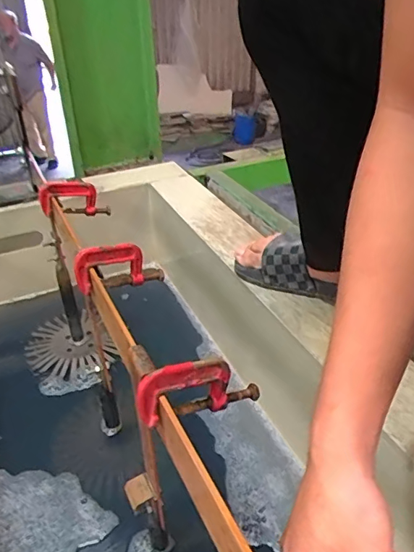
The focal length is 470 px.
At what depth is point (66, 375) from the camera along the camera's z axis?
888 mm

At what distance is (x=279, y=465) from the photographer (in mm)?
726

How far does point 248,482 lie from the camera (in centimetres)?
70.1

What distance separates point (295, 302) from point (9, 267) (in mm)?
697

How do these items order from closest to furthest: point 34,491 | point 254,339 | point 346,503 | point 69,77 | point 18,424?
point 346,503 → point 34,491 → point 18,424 → point 254,339 → point 69,77

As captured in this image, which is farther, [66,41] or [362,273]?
[66,41]

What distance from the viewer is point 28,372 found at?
893mm

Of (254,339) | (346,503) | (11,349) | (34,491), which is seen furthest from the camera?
(11,349)

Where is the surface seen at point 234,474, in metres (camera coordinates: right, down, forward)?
(0.042, 0.304, 0.711)

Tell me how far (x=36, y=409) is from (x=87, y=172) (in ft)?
2.536

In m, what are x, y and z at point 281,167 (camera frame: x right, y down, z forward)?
(0.194, -0.284, 1.223)

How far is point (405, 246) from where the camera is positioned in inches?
11.39

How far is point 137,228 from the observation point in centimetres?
113.0

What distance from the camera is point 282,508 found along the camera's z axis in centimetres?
66.5

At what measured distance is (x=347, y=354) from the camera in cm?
29.7

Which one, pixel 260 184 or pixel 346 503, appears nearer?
pixel 346 503

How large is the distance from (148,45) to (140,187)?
0.553 metres

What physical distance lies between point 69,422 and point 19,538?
0.204 meters

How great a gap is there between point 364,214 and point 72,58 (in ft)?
4.299

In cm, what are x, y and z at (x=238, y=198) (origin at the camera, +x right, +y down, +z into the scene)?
(6.9, -16.8, 101.5)

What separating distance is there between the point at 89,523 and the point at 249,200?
0.661 metres

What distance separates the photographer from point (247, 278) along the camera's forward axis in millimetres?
744

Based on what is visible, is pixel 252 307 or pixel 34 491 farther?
pixel 252 307
